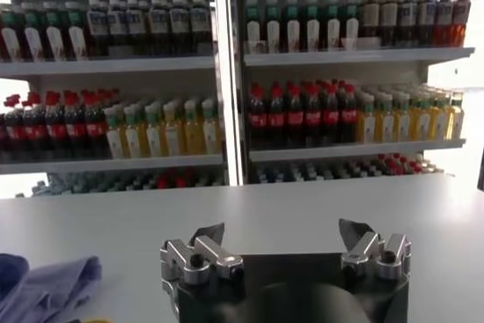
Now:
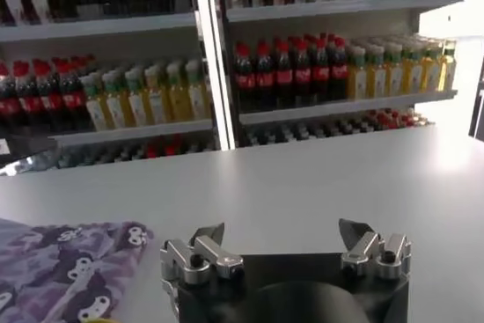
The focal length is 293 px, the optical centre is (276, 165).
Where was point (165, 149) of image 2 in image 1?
[175, 180]
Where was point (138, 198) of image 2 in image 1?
[143, 227]
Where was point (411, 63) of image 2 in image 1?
[419, 112]
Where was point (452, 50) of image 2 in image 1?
[459, 101]
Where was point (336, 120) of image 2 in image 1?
[345, 162]
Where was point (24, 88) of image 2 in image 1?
[52, 116]
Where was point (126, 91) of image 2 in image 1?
[144, 123]
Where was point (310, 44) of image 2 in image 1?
[321, 89]
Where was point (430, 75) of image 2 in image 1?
[438, 123]
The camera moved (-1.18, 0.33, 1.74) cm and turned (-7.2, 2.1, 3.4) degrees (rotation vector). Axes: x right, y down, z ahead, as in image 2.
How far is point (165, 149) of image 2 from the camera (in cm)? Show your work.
Match in image 1: (175, 180)
Lens distortion: small
With the camera's turn undone = (175, 180) rotated by (7.2, -2.1, -3.4) degrees = (163, 149)
Parallax in x = 163 - 165 = -2 px, too small to triangulate
Depth ≈ 119.0 cm
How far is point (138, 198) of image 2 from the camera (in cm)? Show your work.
Match in image 1: (143, 227)
Lens distortion: small
With the camera's turn undone = (143, 227) rotated by (7.2, -2.1, -3.4) degrees = (136, 198)
Parallax in x = 136 - 138 = -2 px, too small to triangulate
Depth ≈ 44.5 cm
